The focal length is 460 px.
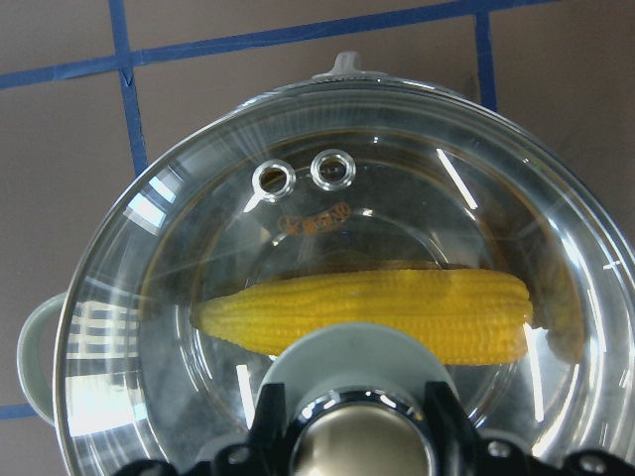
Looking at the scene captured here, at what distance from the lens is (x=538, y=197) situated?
0.192 m

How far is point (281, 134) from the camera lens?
19.5cm

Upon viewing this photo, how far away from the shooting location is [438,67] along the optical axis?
306 mm

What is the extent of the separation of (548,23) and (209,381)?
307 millimetres

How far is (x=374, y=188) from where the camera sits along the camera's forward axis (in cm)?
23.8

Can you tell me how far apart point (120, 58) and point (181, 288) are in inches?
7.20

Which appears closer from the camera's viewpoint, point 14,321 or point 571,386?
point 571,386

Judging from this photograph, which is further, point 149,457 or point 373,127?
point 149,457

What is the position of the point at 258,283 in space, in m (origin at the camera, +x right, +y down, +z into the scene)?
(-0.037, 0.027, 0.257)

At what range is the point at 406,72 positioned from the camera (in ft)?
1.007

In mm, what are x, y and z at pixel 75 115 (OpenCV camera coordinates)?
(-172, -83, 318)

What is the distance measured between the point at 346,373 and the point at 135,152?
0.245 m

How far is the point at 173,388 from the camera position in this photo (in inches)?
9.05

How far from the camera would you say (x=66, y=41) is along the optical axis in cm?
31.3

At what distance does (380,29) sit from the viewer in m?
0.305

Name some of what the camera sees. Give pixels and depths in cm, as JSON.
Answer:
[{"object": "pale green lid knob", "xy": [347, 362], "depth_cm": 14.6}]

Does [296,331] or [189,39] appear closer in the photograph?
[296,331]

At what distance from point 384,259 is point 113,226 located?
146 millimetres
